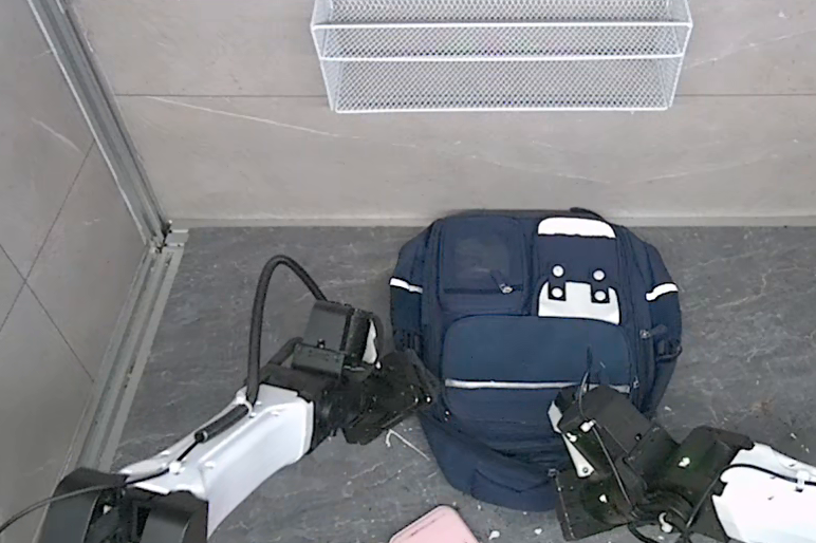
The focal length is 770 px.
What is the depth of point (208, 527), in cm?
48.1
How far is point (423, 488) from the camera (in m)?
0.944
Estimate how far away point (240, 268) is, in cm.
117.5
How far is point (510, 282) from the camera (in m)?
1.068
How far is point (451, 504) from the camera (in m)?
0.930
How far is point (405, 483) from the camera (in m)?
0.949
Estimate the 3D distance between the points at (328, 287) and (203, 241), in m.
0.234
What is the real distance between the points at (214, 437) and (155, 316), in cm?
66.8
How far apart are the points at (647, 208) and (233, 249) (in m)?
0.665
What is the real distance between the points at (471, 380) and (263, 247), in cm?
45.1
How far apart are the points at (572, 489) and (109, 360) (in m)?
0.748
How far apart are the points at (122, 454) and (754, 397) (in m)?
0.826
